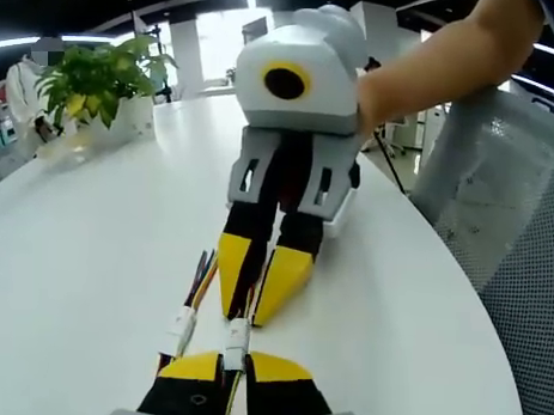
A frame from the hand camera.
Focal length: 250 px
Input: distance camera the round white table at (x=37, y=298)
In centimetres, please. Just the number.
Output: 13.1
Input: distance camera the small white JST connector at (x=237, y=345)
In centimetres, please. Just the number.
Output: 11.9
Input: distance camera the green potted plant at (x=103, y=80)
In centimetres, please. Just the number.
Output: 43.7
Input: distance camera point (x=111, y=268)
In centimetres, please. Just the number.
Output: 17.2
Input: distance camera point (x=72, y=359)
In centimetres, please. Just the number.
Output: 9.6
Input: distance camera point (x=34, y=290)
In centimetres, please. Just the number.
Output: 13.8
